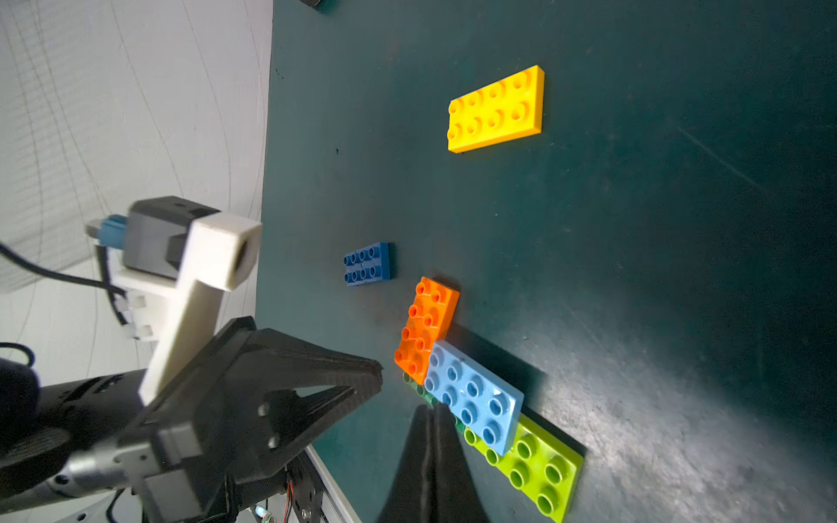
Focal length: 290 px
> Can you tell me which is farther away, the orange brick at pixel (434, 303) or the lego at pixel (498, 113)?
the orange brick
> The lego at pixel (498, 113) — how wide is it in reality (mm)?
36 mm
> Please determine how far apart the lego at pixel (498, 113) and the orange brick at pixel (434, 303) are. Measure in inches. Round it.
5 in
